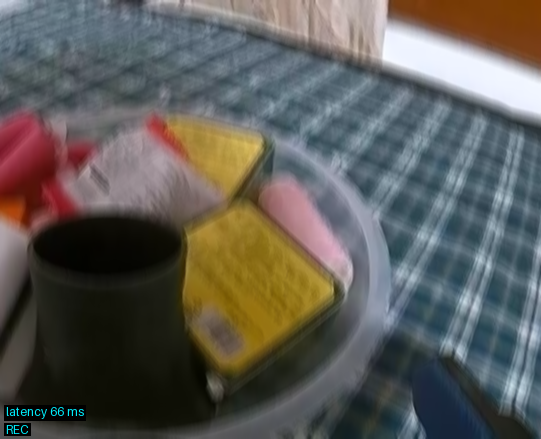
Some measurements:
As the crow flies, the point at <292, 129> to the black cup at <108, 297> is 27.2 centimetres.
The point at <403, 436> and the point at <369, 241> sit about 9.0 centimetres from each other.
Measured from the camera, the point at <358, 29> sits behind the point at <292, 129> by 14.0 centimetres.
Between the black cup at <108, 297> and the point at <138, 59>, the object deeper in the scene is the point at <138, 59>.
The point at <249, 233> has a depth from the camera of 21.6 centimetres.
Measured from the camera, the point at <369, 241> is 23.7 centimetres away.
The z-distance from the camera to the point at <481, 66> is 48.3 centimetres.
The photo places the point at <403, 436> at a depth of 19.3 centimetres.
